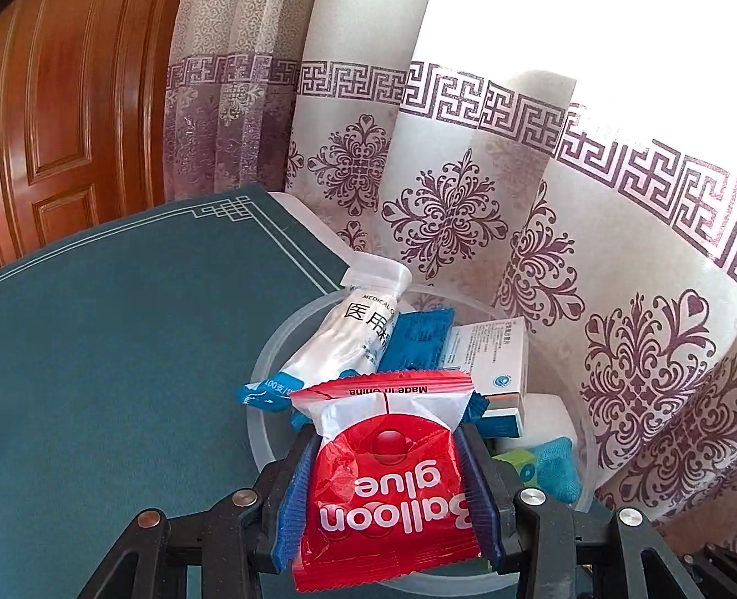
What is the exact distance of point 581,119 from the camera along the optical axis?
0.18 metres

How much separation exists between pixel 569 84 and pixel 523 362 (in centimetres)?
24.8

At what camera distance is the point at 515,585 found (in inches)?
5.04

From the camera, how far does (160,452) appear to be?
162 mm

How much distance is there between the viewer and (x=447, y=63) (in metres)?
0.22

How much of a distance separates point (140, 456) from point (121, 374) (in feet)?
0.23

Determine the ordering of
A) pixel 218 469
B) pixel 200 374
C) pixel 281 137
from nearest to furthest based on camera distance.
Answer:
pixel 218 469, pixel 200 374, pixel 281 137

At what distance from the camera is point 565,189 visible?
0.20 m

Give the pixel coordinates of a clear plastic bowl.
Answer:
(264,374)

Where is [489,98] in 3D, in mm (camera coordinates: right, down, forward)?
(104, -186, 258)

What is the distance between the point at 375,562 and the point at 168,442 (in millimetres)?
155

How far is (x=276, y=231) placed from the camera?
1.251ft

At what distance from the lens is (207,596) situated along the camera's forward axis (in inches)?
1.53

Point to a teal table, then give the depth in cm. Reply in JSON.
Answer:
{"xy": [112, 341], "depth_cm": 21.6}

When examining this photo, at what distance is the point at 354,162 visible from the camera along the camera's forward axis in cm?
43.9

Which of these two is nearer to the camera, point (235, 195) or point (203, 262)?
point (203, 262)

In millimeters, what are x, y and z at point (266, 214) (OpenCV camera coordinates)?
(-129, -110, 413)

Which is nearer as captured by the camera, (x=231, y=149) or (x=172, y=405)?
(x=172, y=405)

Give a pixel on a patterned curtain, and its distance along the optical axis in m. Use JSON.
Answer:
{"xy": [611, 286], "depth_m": 0.193}

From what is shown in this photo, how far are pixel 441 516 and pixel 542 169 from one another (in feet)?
0.99
